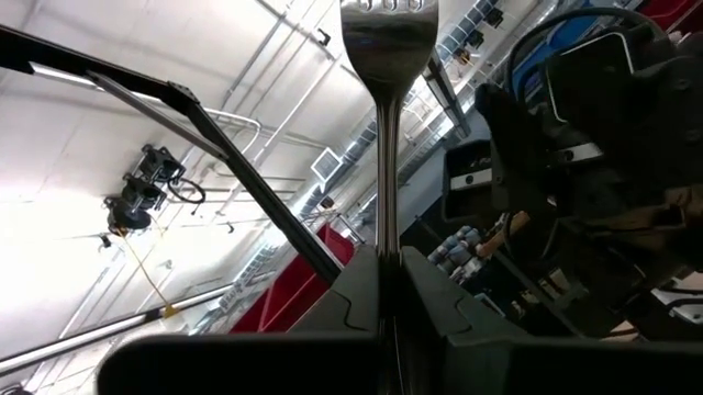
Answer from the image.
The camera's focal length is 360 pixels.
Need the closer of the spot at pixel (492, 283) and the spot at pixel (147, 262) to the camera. the spot at pixel (492, 283)
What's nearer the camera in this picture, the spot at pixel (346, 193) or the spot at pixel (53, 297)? the spot at pixel (53, 297)
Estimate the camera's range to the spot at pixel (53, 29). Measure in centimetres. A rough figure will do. 167 cm
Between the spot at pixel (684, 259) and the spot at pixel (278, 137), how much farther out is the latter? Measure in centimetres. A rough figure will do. 325 cm
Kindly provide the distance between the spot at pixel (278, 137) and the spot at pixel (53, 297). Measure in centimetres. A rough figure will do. 223 cm
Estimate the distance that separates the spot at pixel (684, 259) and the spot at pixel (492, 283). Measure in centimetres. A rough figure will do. 272 cm
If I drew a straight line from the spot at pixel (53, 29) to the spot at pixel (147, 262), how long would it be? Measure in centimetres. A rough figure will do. 211 cm
